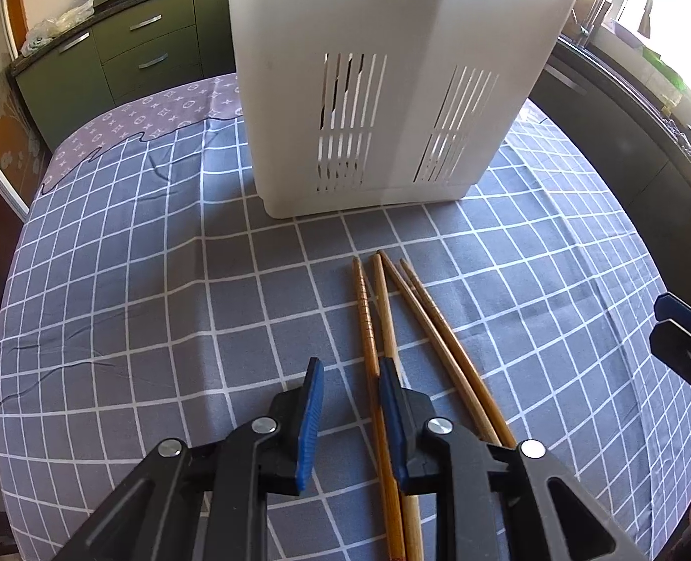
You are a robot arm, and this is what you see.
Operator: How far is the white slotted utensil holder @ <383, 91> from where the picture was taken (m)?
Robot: 0.106 m
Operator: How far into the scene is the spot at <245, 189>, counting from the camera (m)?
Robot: 0.178 m
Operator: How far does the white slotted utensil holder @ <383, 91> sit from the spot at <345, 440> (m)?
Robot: 0.145 m
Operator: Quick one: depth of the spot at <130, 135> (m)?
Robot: 0.206 m
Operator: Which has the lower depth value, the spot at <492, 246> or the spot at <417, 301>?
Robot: The spot at <417, 301>
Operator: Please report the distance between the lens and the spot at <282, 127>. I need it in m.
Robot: 0.113 m
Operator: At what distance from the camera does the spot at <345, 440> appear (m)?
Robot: 0.118 m
